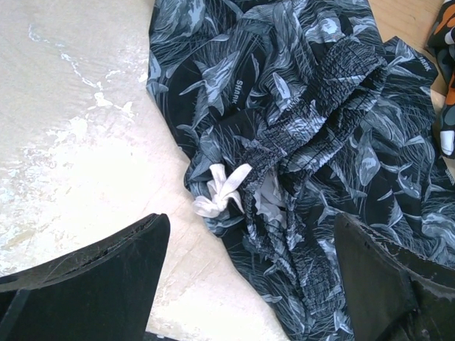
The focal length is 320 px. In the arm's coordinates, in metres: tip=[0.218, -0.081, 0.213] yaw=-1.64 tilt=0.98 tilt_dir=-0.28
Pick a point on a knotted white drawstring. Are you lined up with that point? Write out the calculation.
Knotted white drawstring: at (224, 185)
Where the gripper would land if it went straight down: (204, 211)
Error right in the picture ≈ 0.013 m
Error up in the picture ≈ 0.024 m
Picture right, in the arm's axes = (cos(yaw), sin(yaw)) = (cos(-1.64), sin(-1.64)) = (-0.069, -0.998)
Picture up, in the arm's axes = (-sin(yaw), cos(yaw)) = (0.998, -0.069)
Move = error right × picture right + error up × picture up = 0.013 × (-0.069, -0.998) + 0.024 × (0.998, -0.069) = (0.023, -0.015) m
Target = tip + move = (0.218, -0.081) + (0.023, -0.015) = (0.241, -0.096) m
Length of the move = √(0.023² + (-0.015)²) = 0.027 m
Lined up (within 0.02 m)? 0.027 ≥ 0.02, so no
